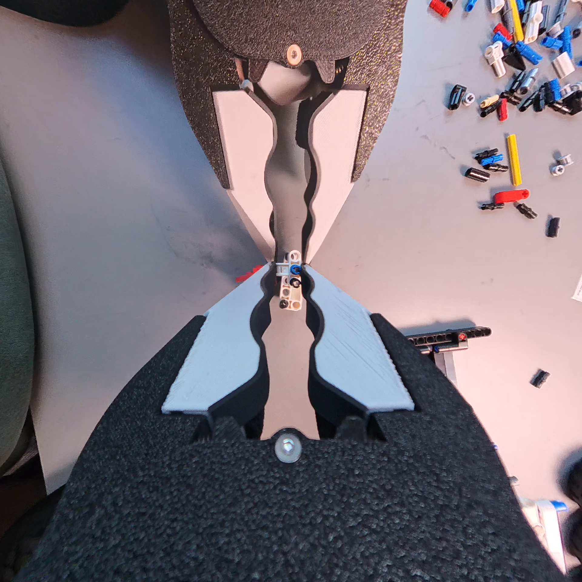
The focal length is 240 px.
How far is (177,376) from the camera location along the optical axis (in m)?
0.071

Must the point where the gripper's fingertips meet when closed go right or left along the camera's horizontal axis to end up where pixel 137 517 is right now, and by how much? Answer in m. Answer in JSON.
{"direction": "left", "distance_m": 0.027}

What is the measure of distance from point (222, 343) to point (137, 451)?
0.035m

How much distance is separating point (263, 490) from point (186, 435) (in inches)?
0.91

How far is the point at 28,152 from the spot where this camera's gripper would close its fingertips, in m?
0.215

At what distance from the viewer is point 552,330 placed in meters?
0.214

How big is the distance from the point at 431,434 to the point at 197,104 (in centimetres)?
14.2

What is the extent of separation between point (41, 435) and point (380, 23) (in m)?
0.337

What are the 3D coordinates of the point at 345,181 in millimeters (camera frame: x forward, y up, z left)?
(135, 61, -30)

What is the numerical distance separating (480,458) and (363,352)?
0.116ft

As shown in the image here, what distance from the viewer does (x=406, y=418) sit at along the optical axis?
0.202 feet

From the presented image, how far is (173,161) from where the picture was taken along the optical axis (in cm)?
18.7

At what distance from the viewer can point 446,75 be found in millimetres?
192

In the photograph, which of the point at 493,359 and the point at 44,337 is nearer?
the point at 44,337

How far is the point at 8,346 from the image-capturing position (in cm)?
16.7

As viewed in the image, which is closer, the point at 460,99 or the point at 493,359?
the point at 460,99

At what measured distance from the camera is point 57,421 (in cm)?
19.7

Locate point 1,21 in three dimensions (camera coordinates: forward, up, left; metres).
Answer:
(0.172, 0.190, 0.205)

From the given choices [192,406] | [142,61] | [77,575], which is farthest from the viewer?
[142,61]

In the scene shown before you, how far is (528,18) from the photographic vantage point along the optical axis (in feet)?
0.616

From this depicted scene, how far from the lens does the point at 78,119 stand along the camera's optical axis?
7.11 inches

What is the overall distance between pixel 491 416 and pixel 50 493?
37.7 centimetres

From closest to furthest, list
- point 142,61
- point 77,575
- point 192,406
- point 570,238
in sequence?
point 77,575 → point 192,406 → point 142,61 → point 570,238

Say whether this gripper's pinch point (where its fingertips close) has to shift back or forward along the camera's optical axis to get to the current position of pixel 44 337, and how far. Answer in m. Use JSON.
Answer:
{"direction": "forward", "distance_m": 0.039}

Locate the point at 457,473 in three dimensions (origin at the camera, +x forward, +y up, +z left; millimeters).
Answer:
(51, -38, -35)

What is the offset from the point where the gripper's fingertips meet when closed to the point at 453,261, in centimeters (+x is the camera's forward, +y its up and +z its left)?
(5.2, 1.1, -13.6)

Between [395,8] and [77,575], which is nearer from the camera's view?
[77,575]
